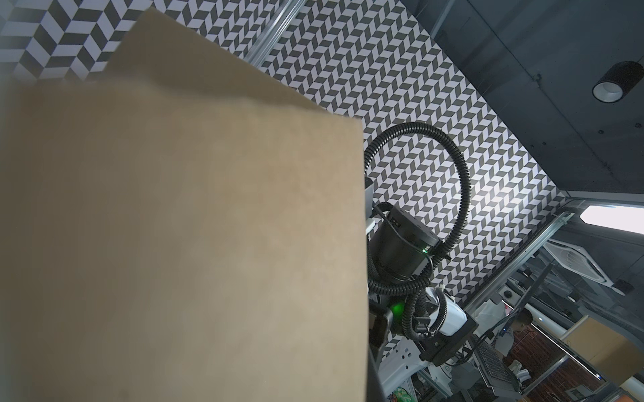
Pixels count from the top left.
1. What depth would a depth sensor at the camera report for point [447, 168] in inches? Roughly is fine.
29in.
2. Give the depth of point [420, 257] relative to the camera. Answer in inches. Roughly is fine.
8in.
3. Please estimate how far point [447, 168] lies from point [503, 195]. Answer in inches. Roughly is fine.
9in.
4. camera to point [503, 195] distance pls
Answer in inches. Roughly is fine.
30in.
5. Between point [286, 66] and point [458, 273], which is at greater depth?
Point [458, 273].
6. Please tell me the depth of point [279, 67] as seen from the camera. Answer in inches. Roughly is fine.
26in.
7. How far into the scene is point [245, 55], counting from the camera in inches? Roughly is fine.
24in.
